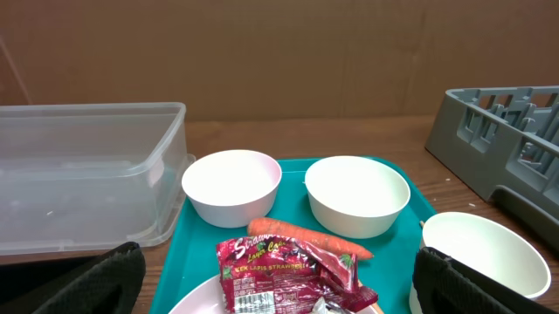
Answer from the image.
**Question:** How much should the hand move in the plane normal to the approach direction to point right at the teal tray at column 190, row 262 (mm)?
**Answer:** left 92 millimetres, then down 154 millimetres

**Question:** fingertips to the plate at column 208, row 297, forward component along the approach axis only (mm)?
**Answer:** approx. 94 millimetres

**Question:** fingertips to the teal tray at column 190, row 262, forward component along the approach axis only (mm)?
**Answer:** approx. 143 millimetres

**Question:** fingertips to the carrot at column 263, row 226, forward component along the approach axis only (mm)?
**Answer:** approx. 166 millimetres

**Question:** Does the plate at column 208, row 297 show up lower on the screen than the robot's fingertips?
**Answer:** yes

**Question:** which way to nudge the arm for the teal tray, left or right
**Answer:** left

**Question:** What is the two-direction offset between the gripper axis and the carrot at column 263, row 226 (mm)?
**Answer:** left 17 millimetres, then down 125 millimetres

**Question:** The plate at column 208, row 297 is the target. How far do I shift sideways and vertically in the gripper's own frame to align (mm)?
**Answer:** left 61 millimetres, then down 143 millimetres

